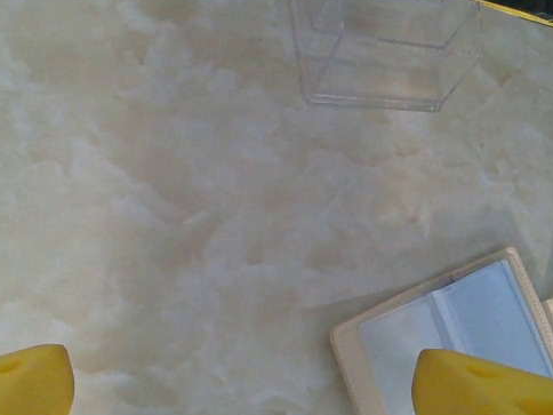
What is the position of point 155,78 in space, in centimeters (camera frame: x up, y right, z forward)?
(7.2, -6.7, 24.6)

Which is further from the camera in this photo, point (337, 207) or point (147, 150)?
point (337, 207)

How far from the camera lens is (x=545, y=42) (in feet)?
1.297

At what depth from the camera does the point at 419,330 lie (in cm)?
26.1

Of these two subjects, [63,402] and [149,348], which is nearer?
[63,402]

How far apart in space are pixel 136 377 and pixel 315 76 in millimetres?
205

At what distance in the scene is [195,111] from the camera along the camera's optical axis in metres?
0.251

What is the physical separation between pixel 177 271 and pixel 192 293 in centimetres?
1.3

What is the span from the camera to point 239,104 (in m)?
0.263

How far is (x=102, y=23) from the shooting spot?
0.794 ft

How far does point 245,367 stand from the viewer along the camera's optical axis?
22.5 cm

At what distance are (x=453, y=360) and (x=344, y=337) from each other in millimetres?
154

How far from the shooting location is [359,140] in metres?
0.291

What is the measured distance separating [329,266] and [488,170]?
151 millimetres

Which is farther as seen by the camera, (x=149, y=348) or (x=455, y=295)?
(x=455, y=295)

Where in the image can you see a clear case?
[384,56]

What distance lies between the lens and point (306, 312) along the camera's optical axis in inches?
9.70

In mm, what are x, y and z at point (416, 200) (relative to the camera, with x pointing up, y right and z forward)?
(4, 89, 296)
